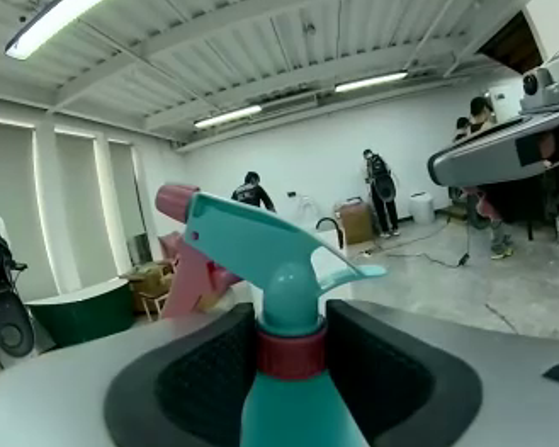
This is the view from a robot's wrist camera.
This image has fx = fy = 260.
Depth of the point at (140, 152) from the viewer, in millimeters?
3866mm.
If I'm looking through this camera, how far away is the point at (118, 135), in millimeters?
3423mm.
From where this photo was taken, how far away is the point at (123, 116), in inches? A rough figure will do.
127in.
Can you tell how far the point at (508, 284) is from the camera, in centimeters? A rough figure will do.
175cm.
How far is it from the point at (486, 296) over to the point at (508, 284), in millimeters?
261mm.
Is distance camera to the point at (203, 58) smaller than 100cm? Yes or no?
No.
